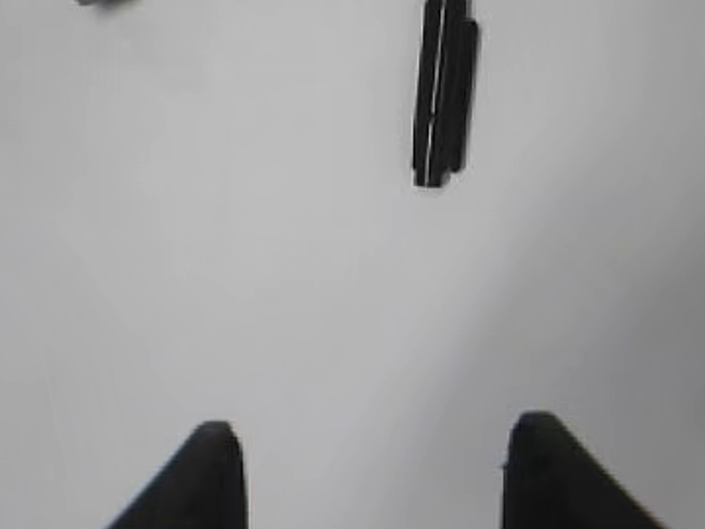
(1) If you stretched a string from the spot at pixel (296, 8) straight to the pen near (445, 40), how long would it be, in centimeters? Number only.
Solution: 3.9
(2) The spot at pixel (531, 318) is how far from the camera, in centimeters? Number only.
Solution: 25.0
(3) Please report the distance between the lens and the pen near (445, 40). Give it in centimeters. Number only.
Solution: 23.8
